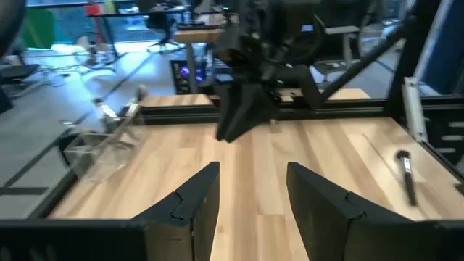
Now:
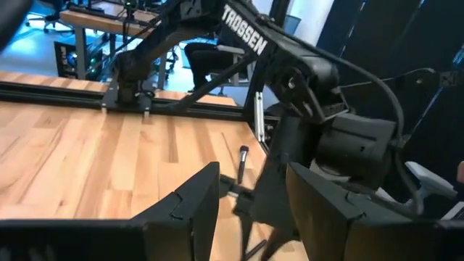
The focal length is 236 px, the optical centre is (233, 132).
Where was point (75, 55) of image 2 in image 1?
[185, 69]
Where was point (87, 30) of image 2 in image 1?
[192, 44]
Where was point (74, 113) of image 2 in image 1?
[206, 129]
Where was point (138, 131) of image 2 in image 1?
[270, 142]
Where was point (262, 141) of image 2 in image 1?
[423, 142]
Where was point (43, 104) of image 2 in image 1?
[180, 123]
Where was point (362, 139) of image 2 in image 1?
out of view
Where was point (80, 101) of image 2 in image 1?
[209, 117]
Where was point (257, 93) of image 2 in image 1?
[407, 78]
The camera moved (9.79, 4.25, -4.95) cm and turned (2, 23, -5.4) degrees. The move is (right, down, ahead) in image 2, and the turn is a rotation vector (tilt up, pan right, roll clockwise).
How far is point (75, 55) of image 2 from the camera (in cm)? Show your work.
Same point in image 1: (185, 69)
Lens distortion: small
Without the rotation = (185, 69) rotated by (-2, -23, 5.4) degrees = (80, 57)
Disparity in x = 80 - 75 = 5 px, too small to triangulate
Estimated depth ≈ 209.6 cm
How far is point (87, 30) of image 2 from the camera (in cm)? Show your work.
Same point in image 1: (192, 44)
Lens distortion: small
Without the rotation = (192, 44) rotated by (-2, -23, 5.4) degrees = (92, 31)
Disparity in x = 92 - 87 = 5 px, too small to triangulate
Estimated depth ≈ 159.7 cm
